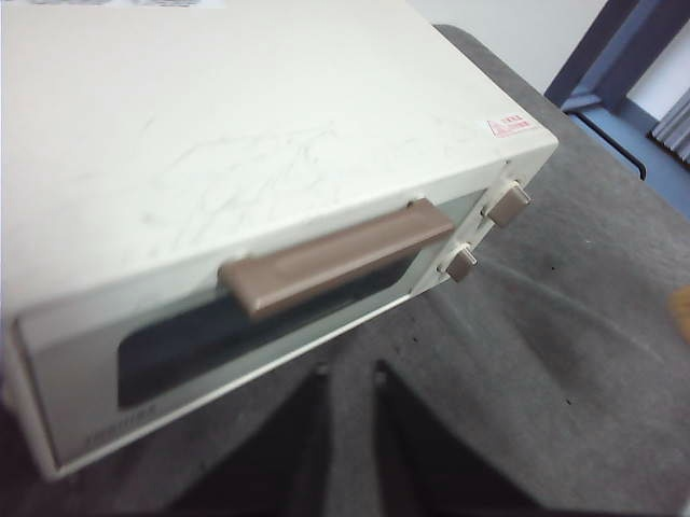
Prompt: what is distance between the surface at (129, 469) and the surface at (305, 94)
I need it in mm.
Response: 264

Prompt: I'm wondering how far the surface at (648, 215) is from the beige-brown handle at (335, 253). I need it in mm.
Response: 726

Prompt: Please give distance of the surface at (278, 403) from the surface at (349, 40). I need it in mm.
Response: 277

